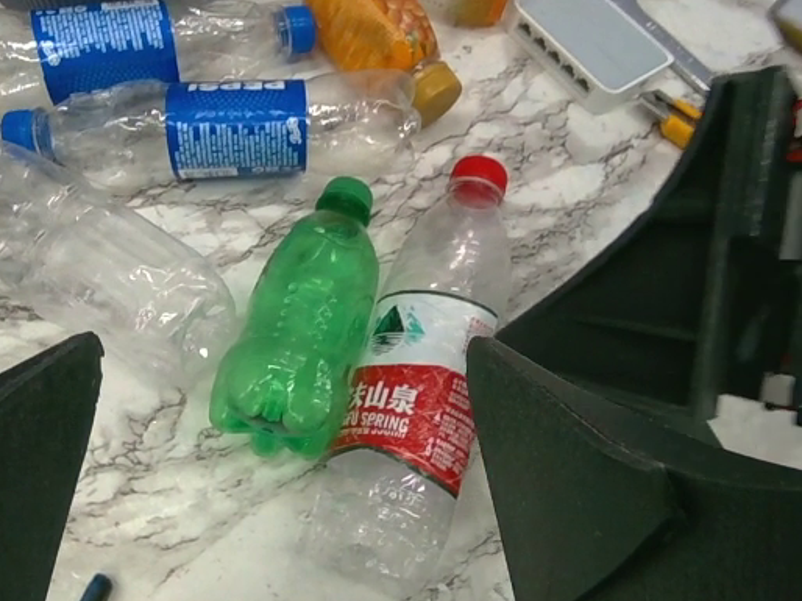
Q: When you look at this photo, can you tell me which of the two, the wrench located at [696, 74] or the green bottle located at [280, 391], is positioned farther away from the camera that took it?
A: wrench
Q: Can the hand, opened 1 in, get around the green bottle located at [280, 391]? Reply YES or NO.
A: NO
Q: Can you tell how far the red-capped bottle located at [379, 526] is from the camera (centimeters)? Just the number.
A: 25.0
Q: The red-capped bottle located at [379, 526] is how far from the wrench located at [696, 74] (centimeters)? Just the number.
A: 40.5
